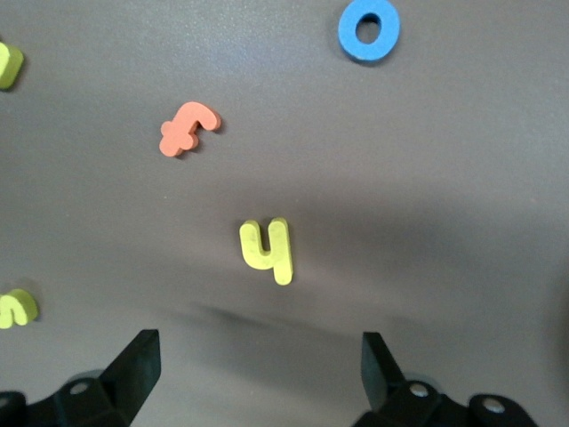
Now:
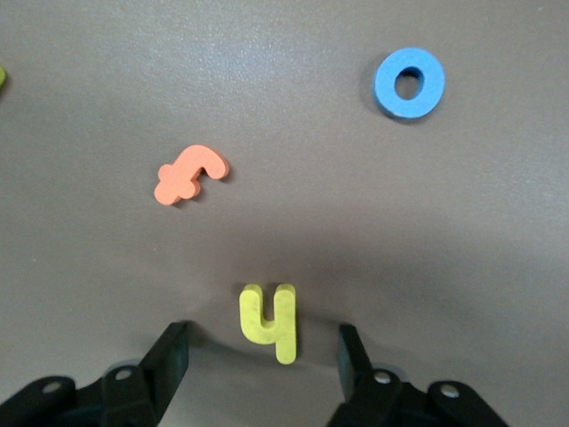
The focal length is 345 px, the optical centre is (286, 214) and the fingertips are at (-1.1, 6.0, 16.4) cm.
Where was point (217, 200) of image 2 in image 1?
[213, 150]
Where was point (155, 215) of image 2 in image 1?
[162, 168]
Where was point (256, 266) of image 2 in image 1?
[252, 205]
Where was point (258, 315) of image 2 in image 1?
[257, 245]
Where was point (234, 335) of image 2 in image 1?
[238, 264]
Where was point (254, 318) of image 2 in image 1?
[254, 248]
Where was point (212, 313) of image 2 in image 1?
[219, 248]
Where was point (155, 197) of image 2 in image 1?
[160, 151]
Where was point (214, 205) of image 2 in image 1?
[211, 154]
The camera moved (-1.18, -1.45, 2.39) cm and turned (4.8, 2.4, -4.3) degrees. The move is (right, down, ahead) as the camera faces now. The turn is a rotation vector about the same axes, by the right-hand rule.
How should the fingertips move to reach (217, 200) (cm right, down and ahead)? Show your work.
Match in image 1: (213, 150)
Lens distortion: small
Corrected for the turn = (213, 150) rotated by (-4.8, -2.4, 4.3) degrees = (203, 173)
Parallax in y = 173 - 200 = -27 px
Pixels from centre = 173 - 214 = -41 px
Depth = (focal length * move down - pixels from centre * move ahead) / parallax = (345 * (-1.45) - (-41) * 2.39) / (-27) = (-500.25 - (-97.99)) / (-27) = -402.26 / (-27) = 14.9 cm
Right of the camera = (x - centre x) * depth / focal length = (217 - 286) * 14.9 / 345 = -3.0 cm
Down from the camera = (y - centre y) * depth / focal length = (200 - 214) * 14.9 / 345 = -0.6 cm
From the fingertips = (right, down, depth) - fingertips = (-3.0, -0.6, 14.9) - (-1.1, 6.0, 16.4) = (-1.9, -6.6, -1.5) cm
Would the fingertips close on that exact spot? no
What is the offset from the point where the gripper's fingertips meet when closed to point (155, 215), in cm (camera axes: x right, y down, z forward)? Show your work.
Match in image 1: (162, 168)
Lens distortion: small
Corrected for the turn = (162, 168) rotated by (-4.8, -2.4, 4.3) degrees = (149, 187)
Parallax in y = 187 - 215 = -28 px
Pixels from centre = 187 - 214 = -27 px
Depth = (focal length * move down - pixels from centre * move ahead) / parallax = (345 * (-1.45) - (-27) * 2.39) / (-28) = (-500.25 - (-64.53)) / (-28) = -435.72 / (-28) = 15.6 cm
Right of the camera = (x - centre x) * depth / focal length = (155 - 286) * 15.6 / 345 = -5.9 cm
Down from the camera = (y - centre y) * depth / focal length = (215 - 214) * 15.6 / 345 = 0.0 cm
From the fingertips = (right, down, depth) - fingertips = (-5.9, 0.0, 15.6) - (-1.1, 6.0, 16.4) = (-4.8, -6.0, -0.8) cm
Would the fingertips close on that exact spot? no
